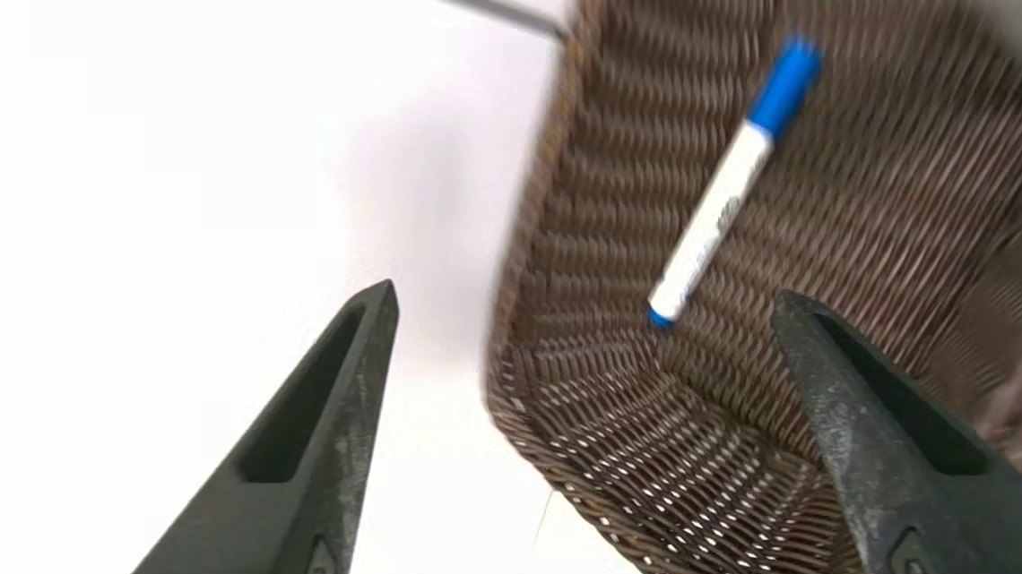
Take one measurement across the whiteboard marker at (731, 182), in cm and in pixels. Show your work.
Real size ≈ 15.0 cm
Edge pixels: (652, 322), (810, 43)
Size in the image = √((810 − 652)² + (322 − 43)²) = 321 px
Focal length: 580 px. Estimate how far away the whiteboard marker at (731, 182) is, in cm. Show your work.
Depth = focal length × real size ÷ size in the image = 580 × 15.0 ÷ 321 = 27.1 cm
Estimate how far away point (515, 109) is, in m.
0.244
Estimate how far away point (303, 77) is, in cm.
18.8
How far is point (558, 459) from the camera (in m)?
0.265
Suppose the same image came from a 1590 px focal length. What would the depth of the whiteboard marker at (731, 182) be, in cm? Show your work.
Depth = focal length × real size ÷ size in the image = 1590 × 15.0 ÷ 321 = 74.3 cm
